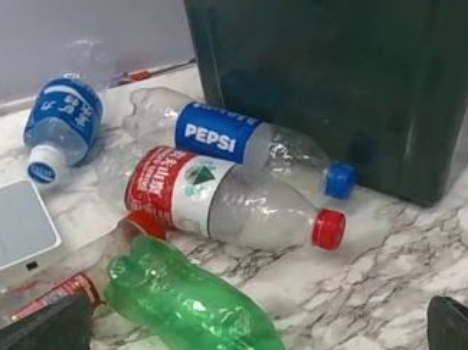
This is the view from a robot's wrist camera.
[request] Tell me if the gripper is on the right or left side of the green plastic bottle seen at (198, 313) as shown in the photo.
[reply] right
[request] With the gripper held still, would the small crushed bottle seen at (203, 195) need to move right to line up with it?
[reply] yes
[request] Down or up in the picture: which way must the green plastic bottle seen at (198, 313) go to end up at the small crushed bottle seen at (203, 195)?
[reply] up
